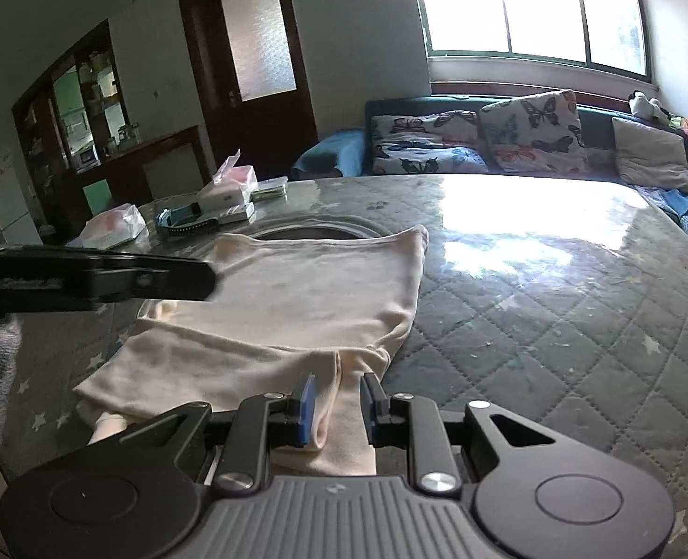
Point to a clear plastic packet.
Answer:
(113, 225)

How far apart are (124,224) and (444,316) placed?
60.5 cm

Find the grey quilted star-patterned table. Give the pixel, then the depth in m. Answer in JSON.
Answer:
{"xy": [545, 310], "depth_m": 0.269}

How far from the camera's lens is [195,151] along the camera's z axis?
239.9 centimetres

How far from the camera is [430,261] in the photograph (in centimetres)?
36.5

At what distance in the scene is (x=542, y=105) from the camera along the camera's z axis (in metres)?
1.533

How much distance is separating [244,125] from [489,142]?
1818 mm

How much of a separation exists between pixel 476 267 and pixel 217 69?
2.762 metres

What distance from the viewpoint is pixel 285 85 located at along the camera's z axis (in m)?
2.343

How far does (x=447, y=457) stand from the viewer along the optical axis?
0.063 m

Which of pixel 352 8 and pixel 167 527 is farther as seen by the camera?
pixel 352 8

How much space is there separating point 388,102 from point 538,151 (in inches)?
36.64

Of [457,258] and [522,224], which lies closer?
[457,258]

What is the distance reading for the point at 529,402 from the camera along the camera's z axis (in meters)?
0.198

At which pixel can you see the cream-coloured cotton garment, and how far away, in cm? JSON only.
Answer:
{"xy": [299, 295], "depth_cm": 34.5}

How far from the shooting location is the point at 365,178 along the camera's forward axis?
64.9 cm

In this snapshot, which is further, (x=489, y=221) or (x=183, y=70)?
(x=183, y=70)

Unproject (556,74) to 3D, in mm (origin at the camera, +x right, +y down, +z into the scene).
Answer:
(1644, -1614, 1957)

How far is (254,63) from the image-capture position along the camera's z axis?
2279 mm

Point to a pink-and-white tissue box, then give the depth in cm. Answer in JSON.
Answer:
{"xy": [229, 190], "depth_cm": 57.4}

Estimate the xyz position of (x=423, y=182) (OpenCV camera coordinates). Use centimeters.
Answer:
(14.2, -17.5, 59.0)
